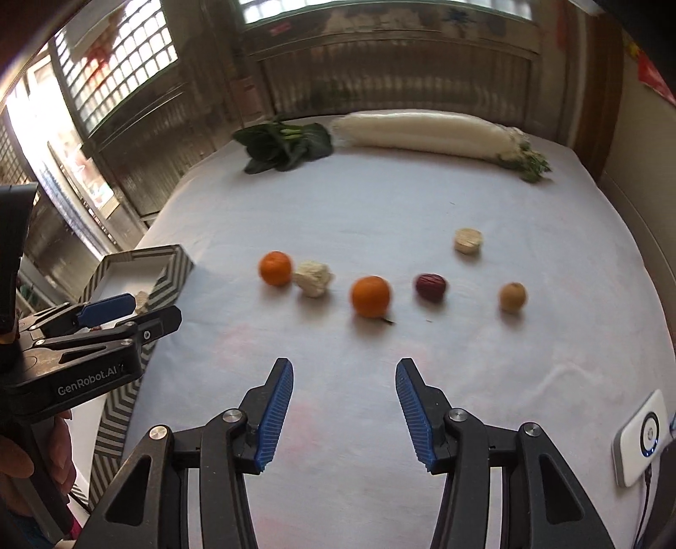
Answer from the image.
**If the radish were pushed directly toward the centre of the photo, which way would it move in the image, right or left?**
left

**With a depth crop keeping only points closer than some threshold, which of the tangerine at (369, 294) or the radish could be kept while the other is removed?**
the tangerine

